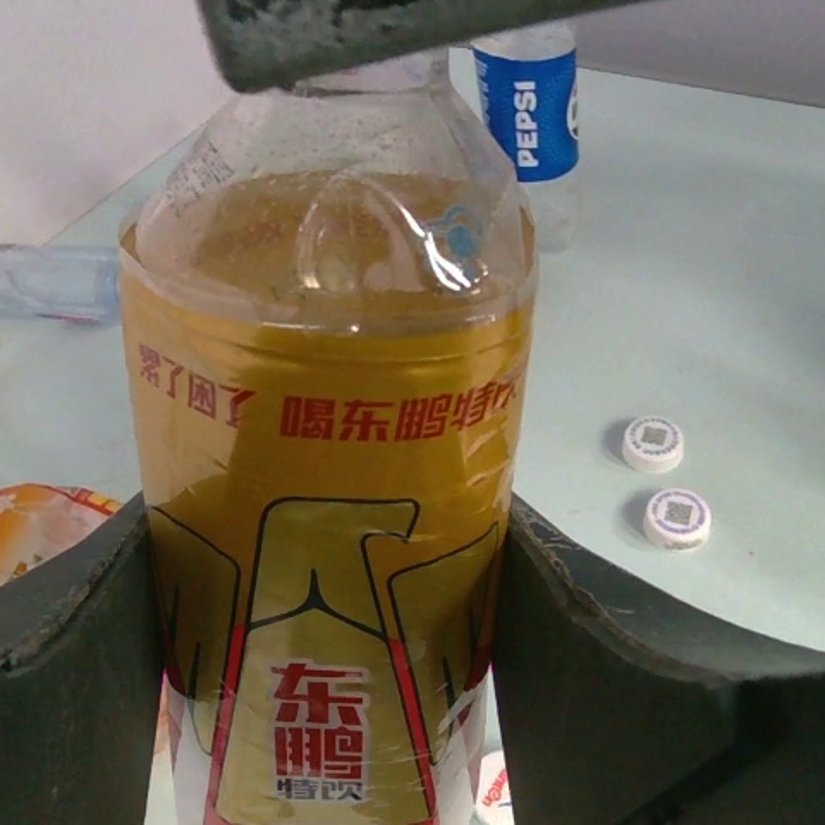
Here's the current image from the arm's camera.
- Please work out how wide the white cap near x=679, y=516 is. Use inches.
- 1.2 in
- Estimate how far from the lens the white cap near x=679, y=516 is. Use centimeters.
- 35.8 cm
